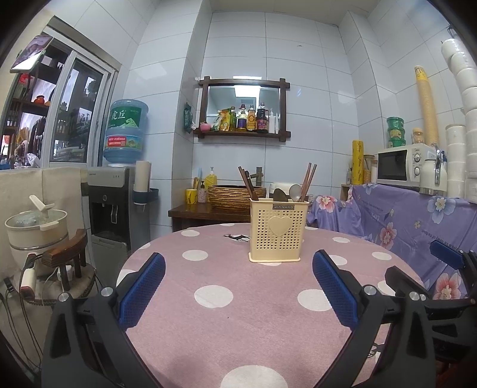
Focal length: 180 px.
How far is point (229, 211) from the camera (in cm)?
108.9
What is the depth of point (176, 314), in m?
0.231
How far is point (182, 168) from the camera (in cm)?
124.7
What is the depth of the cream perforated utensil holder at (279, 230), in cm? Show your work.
Physical size: about 13.2 cm
Endpoints: (250, 230), (303, 231)
Size in the image = sqrt((303 - 250)^2 + (231 - 230)^2) = 53 px
Distance = focal length * physical size / size in the image = 180 * 13.2 / 53 = 44.8 cm
